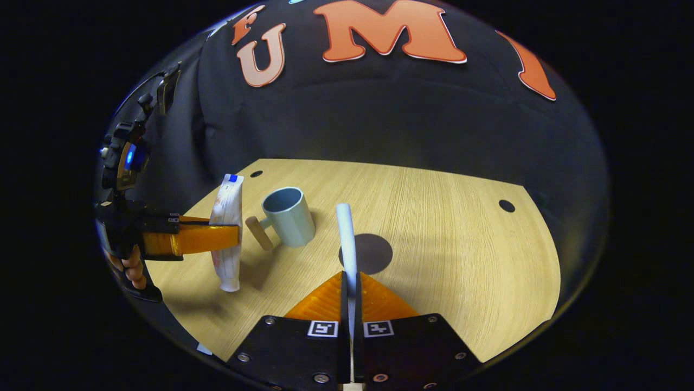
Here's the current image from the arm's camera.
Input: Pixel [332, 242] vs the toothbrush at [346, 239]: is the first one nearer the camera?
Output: nope
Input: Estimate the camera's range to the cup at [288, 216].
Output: I'd say 11.2 in.
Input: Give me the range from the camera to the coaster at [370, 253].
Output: Somewhere near 12.7 in.
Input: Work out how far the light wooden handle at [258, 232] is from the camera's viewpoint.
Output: The camera is 11.5 in from the light wooden handle at [258, 232].
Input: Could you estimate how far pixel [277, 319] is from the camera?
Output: Its depth is about 2.6 in.
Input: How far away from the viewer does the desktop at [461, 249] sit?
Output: I'd say 11.6 in.
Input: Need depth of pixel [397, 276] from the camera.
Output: Roughly 10.8 in.
